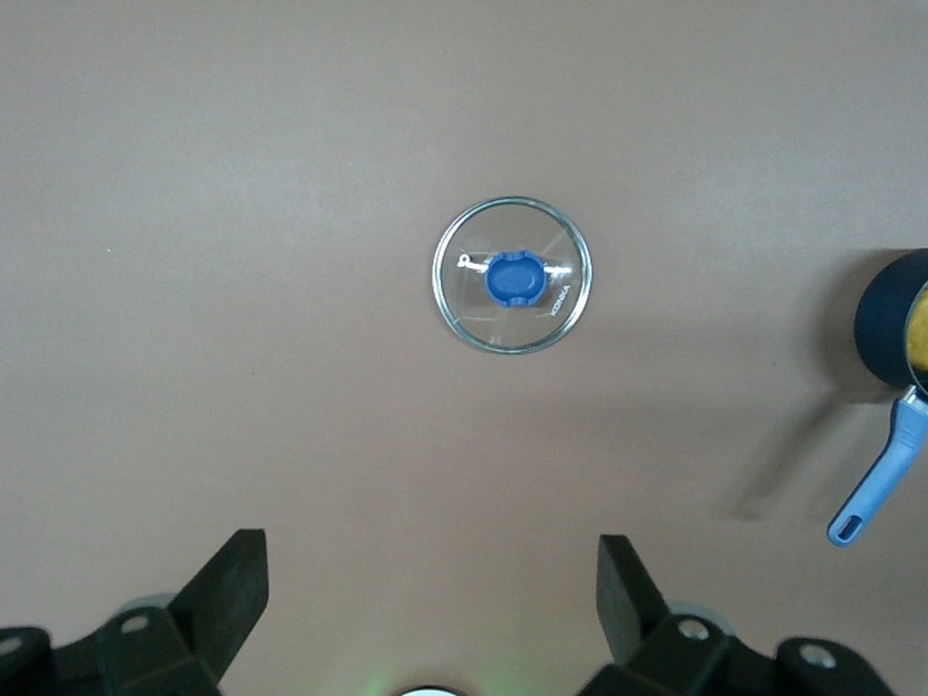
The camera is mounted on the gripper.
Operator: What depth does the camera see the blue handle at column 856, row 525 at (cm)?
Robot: Approximately 57.7 centimeters.
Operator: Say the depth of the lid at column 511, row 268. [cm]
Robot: I'd say 56.3 centimeters.
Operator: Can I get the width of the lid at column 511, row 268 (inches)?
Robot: Around 6.8 inches, I'd say.
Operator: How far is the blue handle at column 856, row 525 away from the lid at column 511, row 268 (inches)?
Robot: Approximately 17.5 inches.
